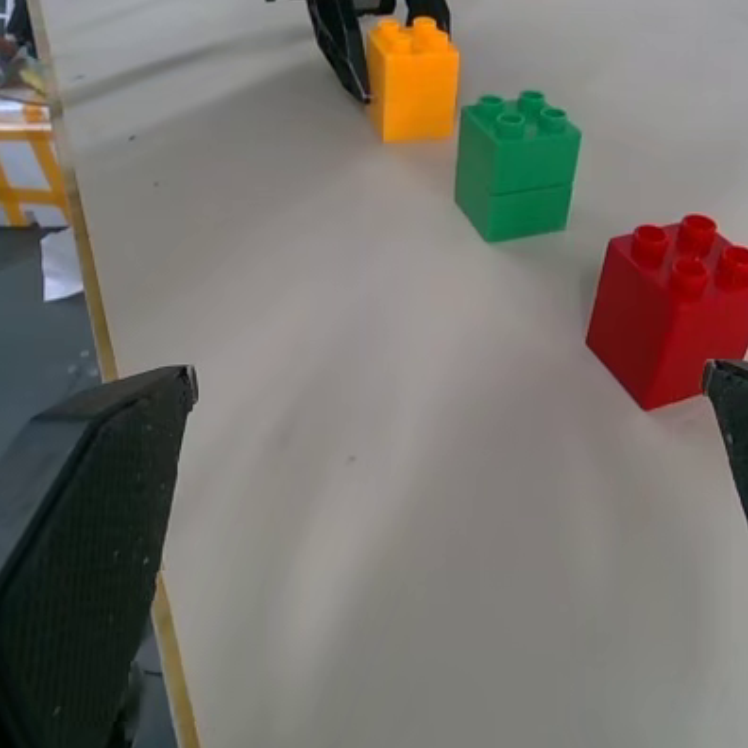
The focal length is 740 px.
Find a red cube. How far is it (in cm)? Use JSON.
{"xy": [680, 301], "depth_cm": 18.0}
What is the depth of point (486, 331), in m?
0.227
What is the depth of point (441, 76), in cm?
30.4
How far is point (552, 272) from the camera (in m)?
0.251
